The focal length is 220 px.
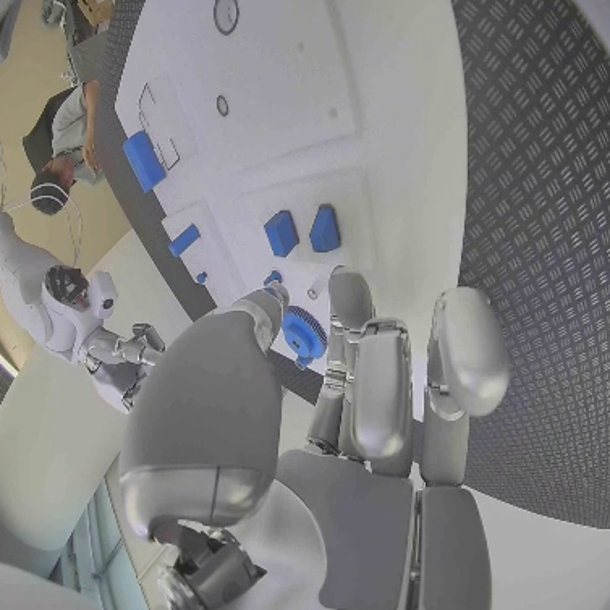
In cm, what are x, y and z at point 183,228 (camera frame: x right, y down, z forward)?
(-16.1, -8.4, 26.4)

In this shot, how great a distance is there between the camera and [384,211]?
0.11 m

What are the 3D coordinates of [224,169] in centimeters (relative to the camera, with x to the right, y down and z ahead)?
(-6.7, -9.2, 16.7)

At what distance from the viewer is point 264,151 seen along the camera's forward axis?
0.13m

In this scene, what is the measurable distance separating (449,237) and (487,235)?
2.5 centimetres

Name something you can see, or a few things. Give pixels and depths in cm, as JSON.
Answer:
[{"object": "gear", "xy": [300, 330], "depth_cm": 23.0}]

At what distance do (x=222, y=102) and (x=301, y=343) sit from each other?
0.624 ft

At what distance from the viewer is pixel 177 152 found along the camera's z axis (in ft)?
0.53

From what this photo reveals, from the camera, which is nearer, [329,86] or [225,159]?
[329,86]

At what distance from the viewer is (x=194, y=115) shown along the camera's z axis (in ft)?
0.49

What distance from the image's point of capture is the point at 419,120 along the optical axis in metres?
0.08

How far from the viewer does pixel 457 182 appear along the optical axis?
0.274ft

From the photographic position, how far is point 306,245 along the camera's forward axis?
15.8cm

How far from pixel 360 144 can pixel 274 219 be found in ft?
0.23

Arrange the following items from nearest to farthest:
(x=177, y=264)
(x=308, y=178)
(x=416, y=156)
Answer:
(x=416, y=156), (x=308, y=178), (x=177, y=264)

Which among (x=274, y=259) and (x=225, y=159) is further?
(x=274, y=259)

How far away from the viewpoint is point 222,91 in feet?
0.39

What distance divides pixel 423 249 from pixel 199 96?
180 millimetres
